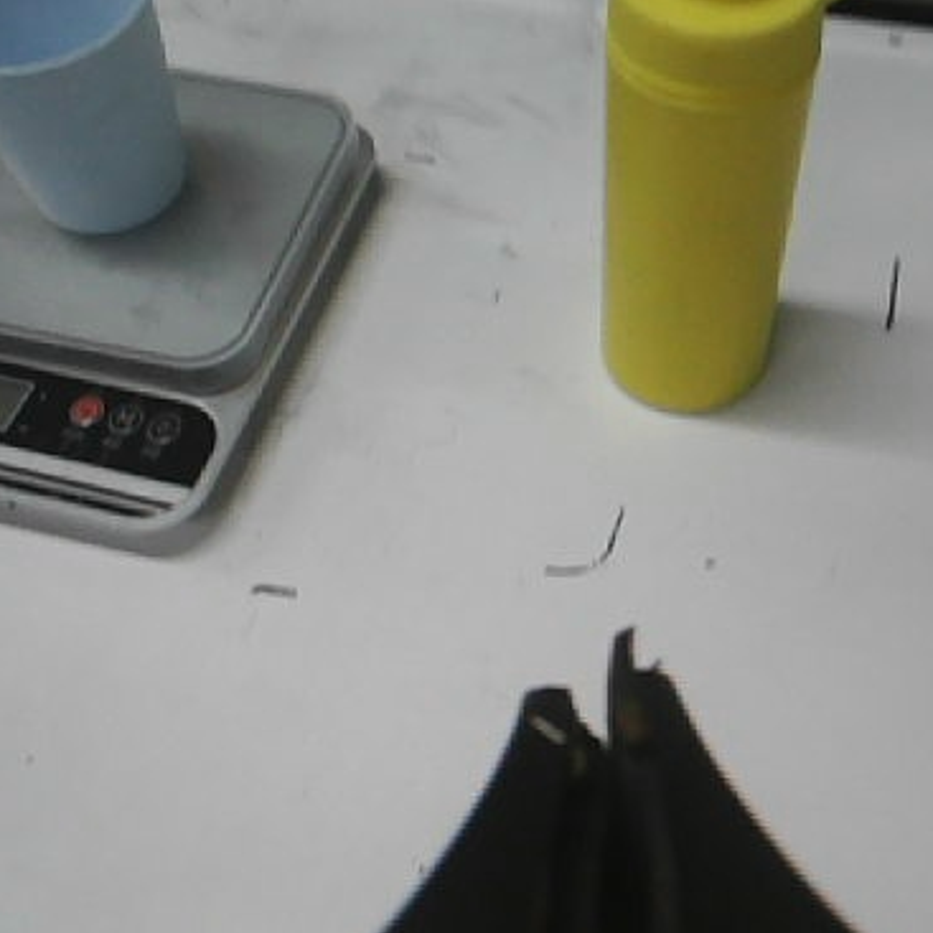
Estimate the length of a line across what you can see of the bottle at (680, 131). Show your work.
Physical size ≈ 5.9 cm
Edge pixels: (606, 127), (802, 138)
Apparent size = √((802 − 606)² + (138 − 127)²) = 196 px
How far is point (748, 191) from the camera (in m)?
0.377
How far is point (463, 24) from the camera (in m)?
0.605
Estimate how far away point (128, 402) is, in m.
0.440
